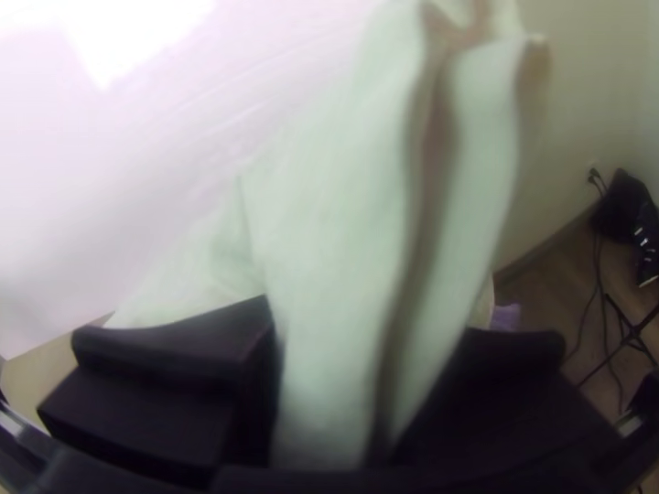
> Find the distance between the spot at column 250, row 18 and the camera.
34.6 cm.
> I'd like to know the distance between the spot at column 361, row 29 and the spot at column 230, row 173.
31.9 cm.
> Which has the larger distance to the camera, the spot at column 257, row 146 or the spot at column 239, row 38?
The spot at column 257, row 146.
